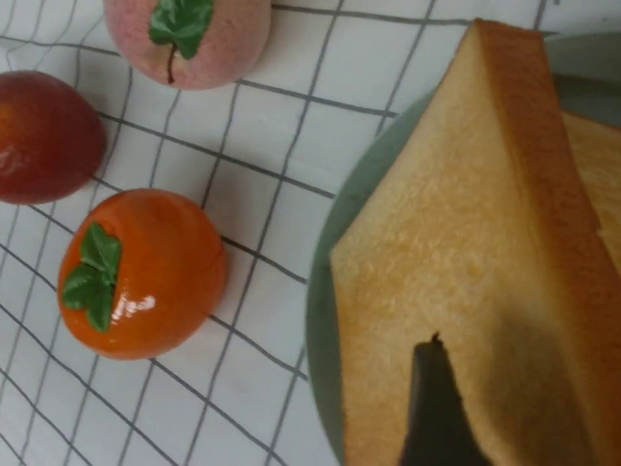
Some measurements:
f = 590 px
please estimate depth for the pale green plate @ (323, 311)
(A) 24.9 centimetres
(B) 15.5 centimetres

(A) 24.9 centimetres

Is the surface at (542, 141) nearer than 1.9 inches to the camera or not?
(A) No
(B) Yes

(A) No

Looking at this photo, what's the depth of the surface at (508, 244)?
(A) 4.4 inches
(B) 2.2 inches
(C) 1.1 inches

(A) 4.4 inches

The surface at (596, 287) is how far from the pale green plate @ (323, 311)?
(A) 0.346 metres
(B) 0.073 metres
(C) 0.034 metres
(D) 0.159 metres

(D) 0.159 metres

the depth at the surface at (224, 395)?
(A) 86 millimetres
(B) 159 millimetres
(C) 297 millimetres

(C) 297 millimetres

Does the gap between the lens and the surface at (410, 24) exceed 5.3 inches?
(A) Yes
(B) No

(A) Yes

